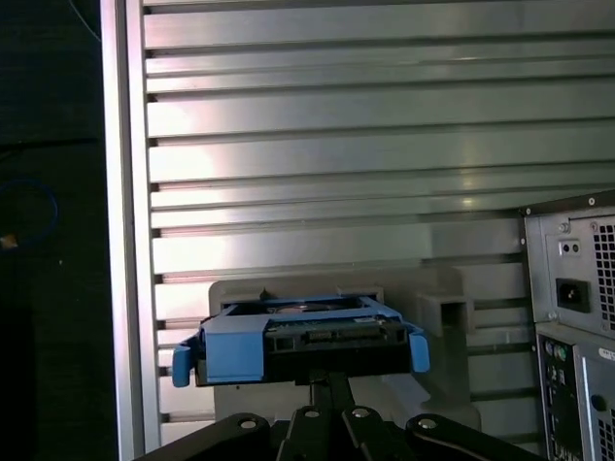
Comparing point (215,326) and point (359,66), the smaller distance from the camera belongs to point (215,326).
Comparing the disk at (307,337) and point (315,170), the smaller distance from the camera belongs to the disk at (307,337).
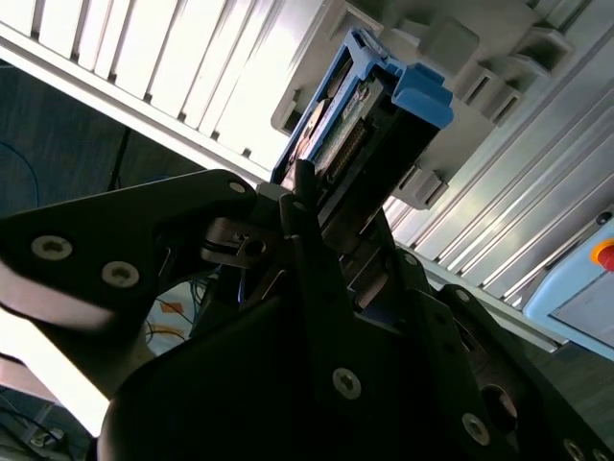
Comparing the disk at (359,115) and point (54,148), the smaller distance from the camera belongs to the disk at (359,115).
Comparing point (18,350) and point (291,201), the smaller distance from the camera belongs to point (18,350).
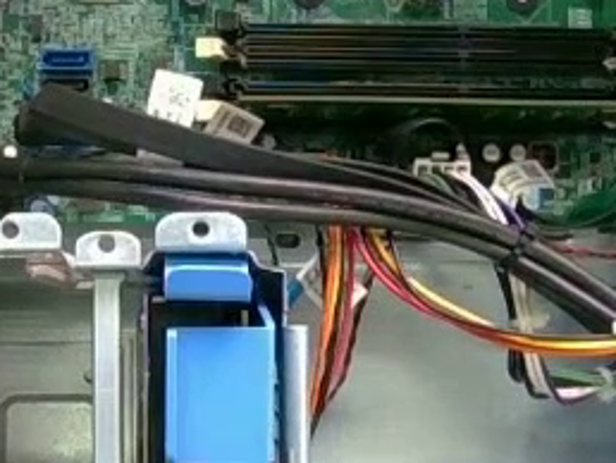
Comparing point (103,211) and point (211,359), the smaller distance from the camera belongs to point (211,359).
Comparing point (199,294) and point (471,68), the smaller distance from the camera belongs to point (199,294).
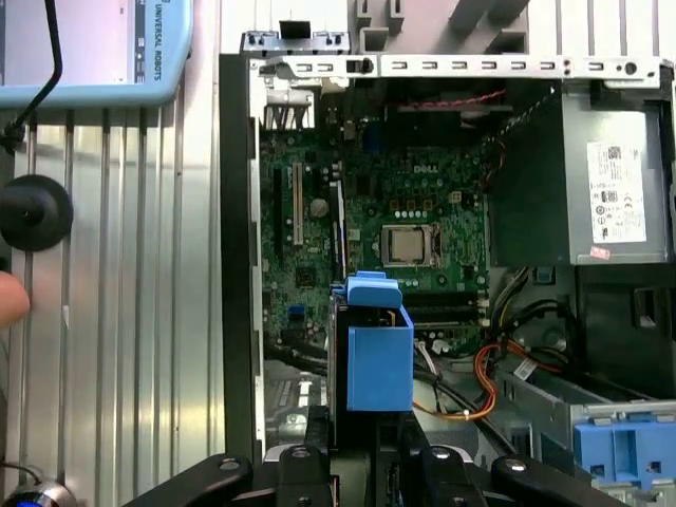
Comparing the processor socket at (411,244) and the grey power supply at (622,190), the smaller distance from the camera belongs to the grey power supply.
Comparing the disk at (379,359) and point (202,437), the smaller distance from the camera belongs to the disk at (379,359).
